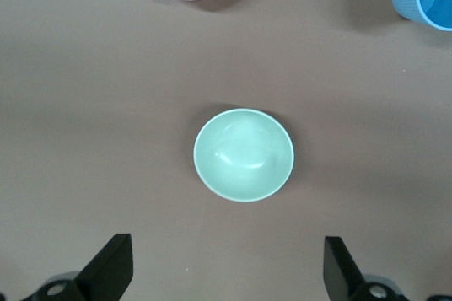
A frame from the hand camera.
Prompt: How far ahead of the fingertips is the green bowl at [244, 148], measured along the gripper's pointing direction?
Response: Approx. 0.322 m

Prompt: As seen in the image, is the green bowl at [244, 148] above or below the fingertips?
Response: Above

